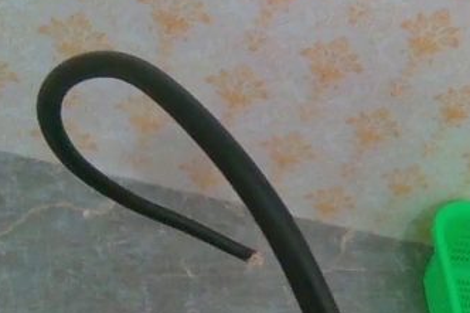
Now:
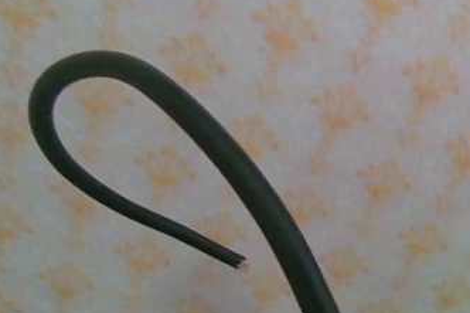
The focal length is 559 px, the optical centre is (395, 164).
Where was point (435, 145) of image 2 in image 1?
out of view
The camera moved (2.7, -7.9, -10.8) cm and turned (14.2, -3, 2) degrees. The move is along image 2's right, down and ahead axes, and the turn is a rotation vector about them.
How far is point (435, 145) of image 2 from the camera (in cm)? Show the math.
Same point in image 1: out of view, so can't triangulate
Depth ≈ 57.0 cm
